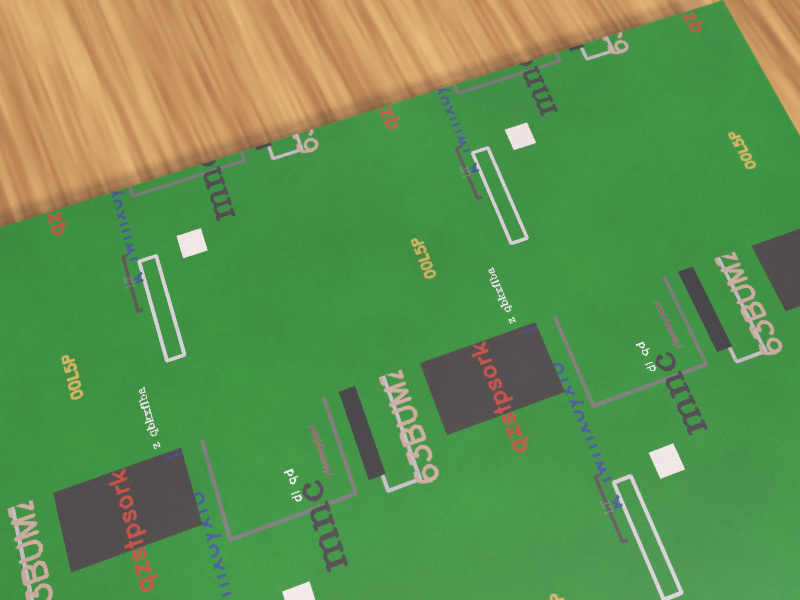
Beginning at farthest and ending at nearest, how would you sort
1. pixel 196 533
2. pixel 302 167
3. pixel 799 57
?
pixel 799 57
pixel 302 167
pixel 196 533

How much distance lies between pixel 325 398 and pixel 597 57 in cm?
12.1

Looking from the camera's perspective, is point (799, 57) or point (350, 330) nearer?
point (350, 330)

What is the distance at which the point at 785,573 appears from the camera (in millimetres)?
175

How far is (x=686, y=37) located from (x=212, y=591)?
0.191m

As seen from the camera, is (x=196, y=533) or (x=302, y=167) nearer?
(x=196, y=533)

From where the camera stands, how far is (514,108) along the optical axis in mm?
209

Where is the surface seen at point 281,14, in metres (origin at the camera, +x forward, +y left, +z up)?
(0.233, 0.036, 0.087)

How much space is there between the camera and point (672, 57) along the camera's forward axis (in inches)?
8.42

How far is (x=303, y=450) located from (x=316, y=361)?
0.86 inches

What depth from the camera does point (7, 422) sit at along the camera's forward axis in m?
0.184

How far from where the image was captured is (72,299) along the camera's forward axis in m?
0.192

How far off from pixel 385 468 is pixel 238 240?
69 millimetres

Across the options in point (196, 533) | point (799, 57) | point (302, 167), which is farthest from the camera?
point (799, 57)

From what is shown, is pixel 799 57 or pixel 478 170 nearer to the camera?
pixel 478 170

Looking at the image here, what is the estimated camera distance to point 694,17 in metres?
0.218

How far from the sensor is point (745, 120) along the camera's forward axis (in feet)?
0.684

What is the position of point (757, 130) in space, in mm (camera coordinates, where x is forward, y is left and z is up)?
(208, -97, 46)

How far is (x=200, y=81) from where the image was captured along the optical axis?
226 millimetres

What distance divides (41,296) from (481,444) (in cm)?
11.6

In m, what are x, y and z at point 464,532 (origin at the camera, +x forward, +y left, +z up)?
(0.177, -0.015, -0.054)

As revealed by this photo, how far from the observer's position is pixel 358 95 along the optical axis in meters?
0.225

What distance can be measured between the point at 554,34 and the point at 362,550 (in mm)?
159
